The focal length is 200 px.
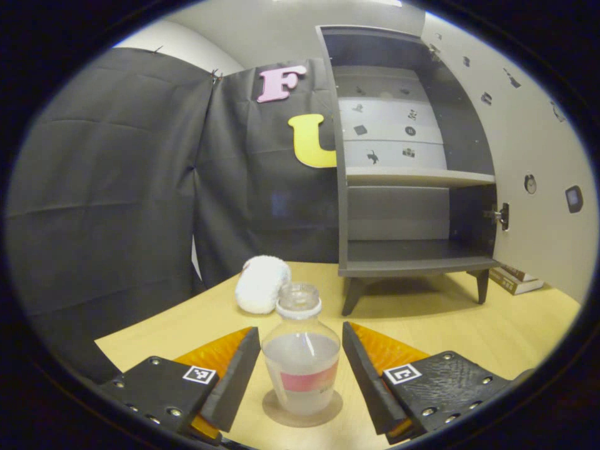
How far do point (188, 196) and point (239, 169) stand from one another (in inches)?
12.50

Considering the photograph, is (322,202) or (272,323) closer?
(272,323)

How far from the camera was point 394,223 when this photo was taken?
60.9 cm

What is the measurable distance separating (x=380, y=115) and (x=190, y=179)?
960mm

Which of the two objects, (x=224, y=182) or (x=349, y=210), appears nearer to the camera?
(x=349, y=210)

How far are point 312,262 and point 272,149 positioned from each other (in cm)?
63.6

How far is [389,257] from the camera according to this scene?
1.422ft

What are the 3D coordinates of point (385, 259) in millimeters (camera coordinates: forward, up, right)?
(425, -89, 197)

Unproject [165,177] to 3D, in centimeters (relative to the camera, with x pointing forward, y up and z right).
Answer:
(79.1, 26.3, -65.2)

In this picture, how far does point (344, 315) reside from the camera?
422 mm

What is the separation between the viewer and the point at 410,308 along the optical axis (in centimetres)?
40.2

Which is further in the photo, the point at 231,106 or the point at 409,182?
the point at 231,106

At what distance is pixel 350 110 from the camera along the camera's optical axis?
610 millimetres

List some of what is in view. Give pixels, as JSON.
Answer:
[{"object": "coaster", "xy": [302, 414]}, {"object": "bottle", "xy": [302, 365]}]

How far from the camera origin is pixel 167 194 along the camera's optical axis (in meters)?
0.809

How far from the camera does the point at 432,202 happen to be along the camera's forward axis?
56.5 cm

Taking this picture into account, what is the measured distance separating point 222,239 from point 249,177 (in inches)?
15.67

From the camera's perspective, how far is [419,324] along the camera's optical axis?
12.88 inches
